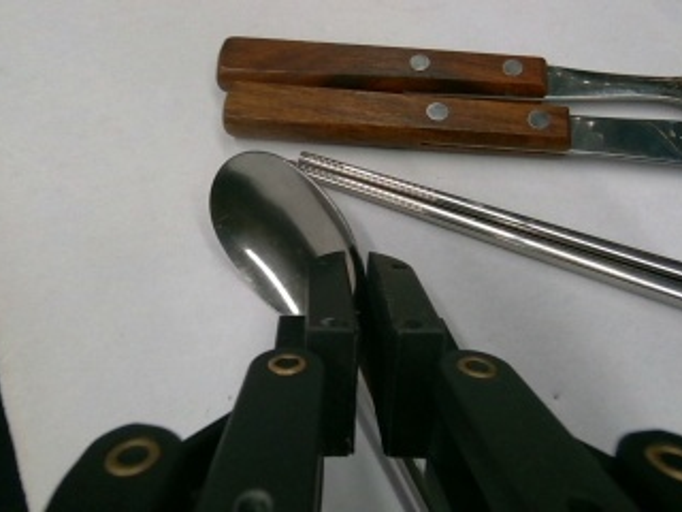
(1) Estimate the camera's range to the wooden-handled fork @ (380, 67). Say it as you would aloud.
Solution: fourteen centimetres
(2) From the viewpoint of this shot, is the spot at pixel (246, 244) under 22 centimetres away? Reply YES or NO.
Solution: YES
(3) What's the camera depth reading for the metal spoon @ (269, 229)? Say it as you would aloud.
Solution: ten centimetres
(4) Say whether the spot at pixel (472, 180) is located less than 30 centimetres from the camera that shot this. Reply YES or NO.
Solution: YES
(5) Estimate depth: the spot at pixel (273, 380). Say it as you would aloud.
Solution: seven centimetres
